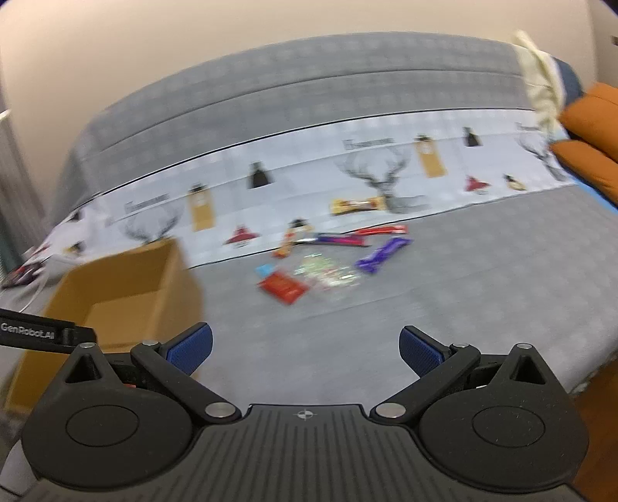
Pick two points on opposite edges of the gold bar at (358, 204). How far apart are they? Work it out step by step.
Actual size: about 12.9 cm
Endpoints: (330, 208), (384, 201)
Size in pixels = sqrt((384 - 330)^2 + (208 - 201)^2) = 54 px
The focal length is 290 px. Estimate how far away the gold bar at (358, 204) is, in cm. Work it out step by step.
Depth = focal length * actual size / size in pixels = 290 * 12.9 / 54 = 69.3 cm
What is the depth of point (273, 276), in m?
0.522
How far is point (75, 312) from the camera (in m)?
0.441
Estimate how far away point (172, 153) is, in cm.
66.1
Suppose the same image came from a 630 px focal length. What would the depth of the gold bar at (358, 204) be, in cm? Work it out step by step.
Depth = focal length * actual size / size in pixels = 630 * 12.9 / 54 = 150.5 cm
